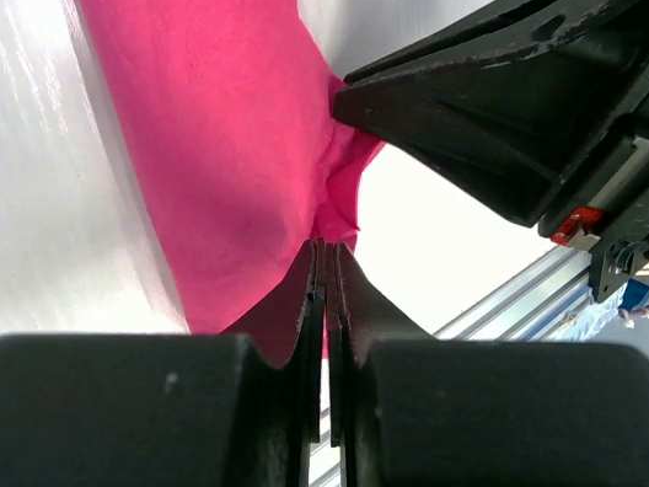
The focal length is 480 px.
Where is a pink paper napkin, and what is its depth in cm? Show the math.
Pixel: (223, 84)
Endpoints: (118, 119), (317, 52)
Size in pixels = sqrt((317 - 118)^2 + (119 - 52)^2) = 210 px
Physical size ≈ 6.6 cm
Distance = focal length * physical size / size in pixels = 480 * 6.6 / 210 = 15.1 cm
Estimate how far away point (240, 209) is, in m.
0.160
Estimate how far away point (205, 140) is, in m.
0.145
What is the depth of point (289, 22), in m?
0.150
